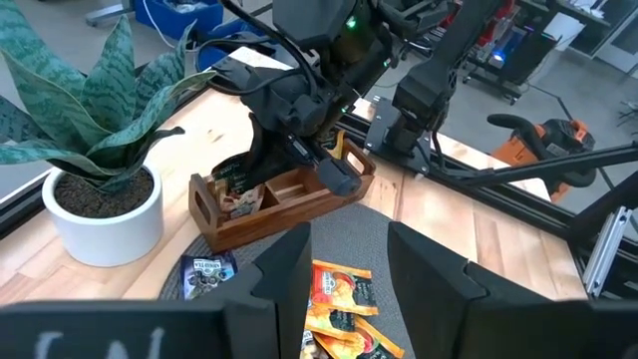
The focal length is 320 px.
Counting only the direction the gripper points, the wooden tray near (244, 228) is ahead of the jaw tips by 227mm.
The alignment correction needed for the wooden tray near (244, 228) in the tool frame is 98mm to the left and 118mm down.
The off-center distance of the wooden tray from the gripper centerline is 98mm to the left.
